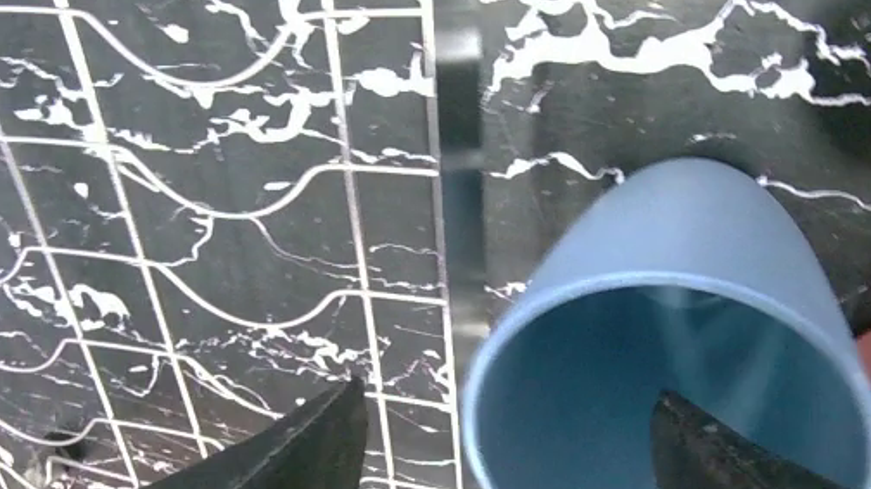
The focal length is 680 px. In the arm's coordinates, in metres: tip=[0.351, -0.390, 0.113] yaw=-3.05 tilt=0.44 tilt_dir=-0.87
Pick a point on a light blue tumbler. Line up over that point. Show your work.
Light blue tumbler: at (716, 246)
Where the gripper would land: (504, 398)
Error right in the image: about 0.040 m
Error up in the image: about 0.040 m
Image right, in the arm's axes = (cos(yaw), sin(yaw)) = (cos(-3.05), sin(-3.05)) = (-0.996, -0.091)
Image up, in the arm's axes = (-sin(yaw), cos(yaw)) = (0.091, -0.996)
Move = error right * image right + error up * image up = 0.040 * (-0.996, -0.091) + 0.040 * (0.091, -0.996) = (-0.036, -0.043) m
Target = tip + move = (0.351, -0.390) + (-0.036, -0.043) = (0.315, -0.433) m
Length of the move = sqrt((-0.036)^2 + (-0.043)^2) = 0.056 m
Already lined up (within 0.02 m)? 0.056 >= 0.02, so no
